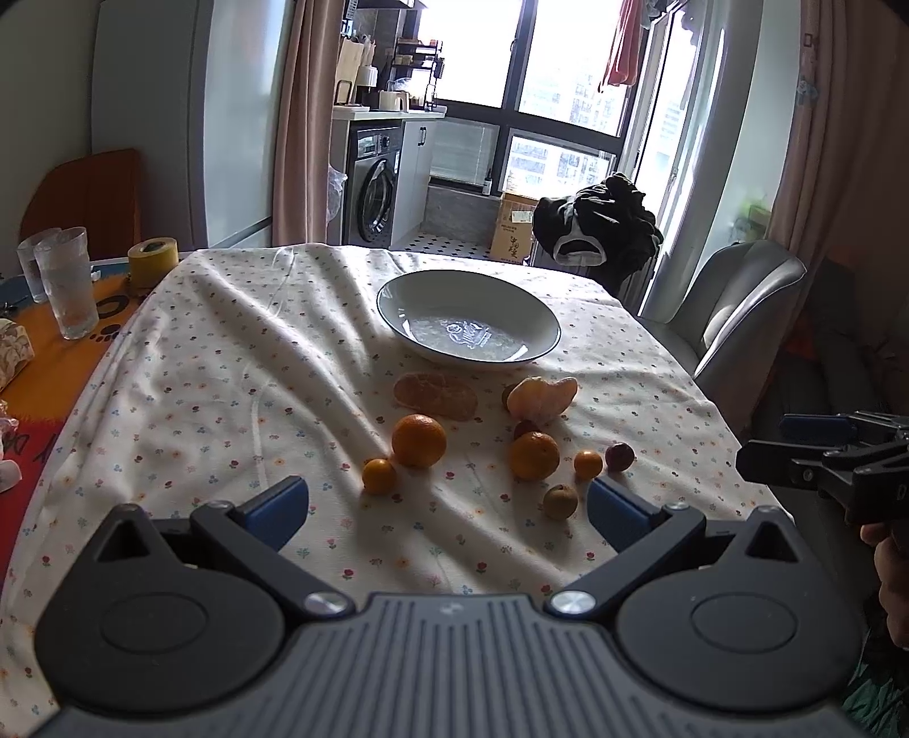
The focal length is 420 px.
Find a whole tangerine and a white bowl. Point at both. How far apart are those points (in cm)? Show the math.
Whole tangerine: at (418, 439), depth ≈ 30.4 cm
White bowl: at (468, 318), depth ≈ 51.3 cm
Difference in the image plane ≈ 12.6 cm
Depth difference = 51.3 − 30.4 = 20.9 cm
Straight-line distance = √(difference in the image plane² + depth difference²) = √(12.6² + 20.9²) = 24.4 cm
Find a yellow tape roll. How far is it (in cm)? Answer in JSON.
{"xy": [153, 257], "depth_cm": 47.0}
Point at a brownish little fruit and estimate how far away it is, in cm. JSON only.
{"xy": [560, 503], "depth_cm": 29.6}
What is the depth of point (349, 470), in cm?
30.9
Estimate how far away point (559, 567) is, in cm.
26.8
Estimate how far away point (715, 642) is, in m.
0.04
